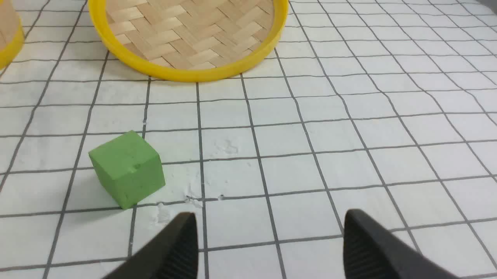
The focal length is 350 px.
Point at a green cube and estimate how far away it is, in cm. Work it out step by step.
Pixel: (127, 167)
Edges: (113, 138), (145, 197)
Span in pixels = √((145 − 113)² + (197 − 138)²) = 67 px
Real span ≈ 4.6 cm
Distance = focal length × real span / span in pixels = 350 × 4.6 / 67 = 24.0 cm
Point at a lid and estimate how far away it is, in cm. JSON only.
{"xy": [186, 34], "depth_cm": 39.4}
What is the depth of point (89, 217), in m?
0.238
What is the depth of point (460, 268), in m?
0.226
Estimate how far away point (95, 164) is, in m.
0.234
